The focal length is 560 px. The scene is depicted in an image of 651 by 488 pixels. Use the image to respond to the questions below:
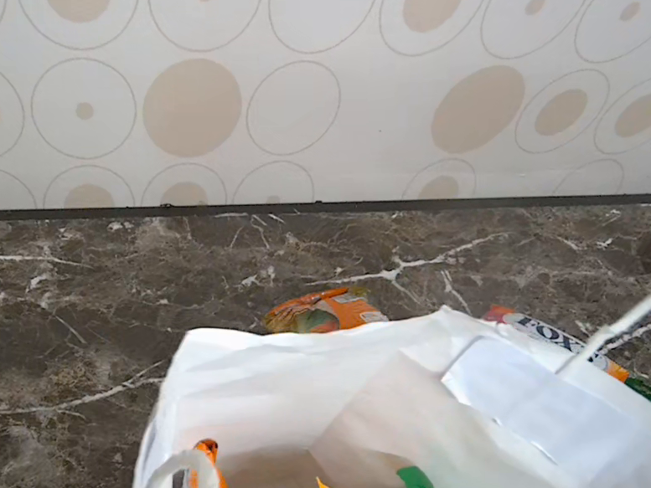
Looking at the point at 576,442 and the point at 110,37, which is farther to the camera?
the point at 110,37

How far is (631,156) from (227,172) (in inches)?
21.50

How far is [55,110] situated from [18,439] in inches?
12.18

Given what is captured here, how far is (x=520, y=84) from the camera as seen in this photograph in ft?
2.398

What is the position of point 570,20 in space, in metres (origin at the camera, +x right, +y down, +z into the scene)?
(0.238, -0.206, 0.694)

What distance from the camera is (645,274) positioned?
0.782m

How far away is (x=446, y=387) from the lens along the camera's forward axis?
30.0 centimetres

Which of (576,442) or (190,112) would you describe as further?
(190,112)

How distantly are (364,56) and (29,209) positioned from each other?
39.3 centimetres

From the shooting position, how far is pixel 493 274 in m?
0.709

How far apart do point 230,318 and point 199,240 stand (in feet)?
0.339

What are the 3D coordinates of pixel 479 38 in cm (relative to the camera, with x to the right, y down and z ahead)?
(14.7, -19.1, 67.2)

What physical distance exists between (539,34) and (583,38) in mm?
54

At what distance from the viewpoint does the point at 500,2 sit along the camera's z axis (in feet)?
2.126

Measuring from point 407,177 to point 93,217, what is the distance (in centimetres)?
39.7

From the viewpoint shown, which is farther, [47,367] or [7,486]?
[47,367]

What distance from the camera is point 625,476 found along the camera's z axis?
0.265 metres

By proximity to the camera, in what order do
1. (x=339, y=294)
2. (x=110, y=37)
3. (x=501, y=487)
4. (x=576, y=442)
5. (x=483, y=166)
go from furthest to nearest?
(x=483, y=166), (x=339, y=294), (x=110, y=37), (x=501, y=487), (x=576, y=442)

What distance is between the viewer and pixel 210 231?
63.1 centimetres

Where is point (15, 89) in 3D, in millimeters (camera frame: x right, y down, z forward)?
(-299, -141, 520)

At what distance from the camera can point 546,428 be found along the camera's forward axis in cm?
28.2

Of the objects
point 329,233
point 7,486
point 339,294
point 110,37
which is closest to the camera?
point 7,486

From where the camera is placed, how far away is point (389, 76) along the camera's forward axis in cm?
66.6
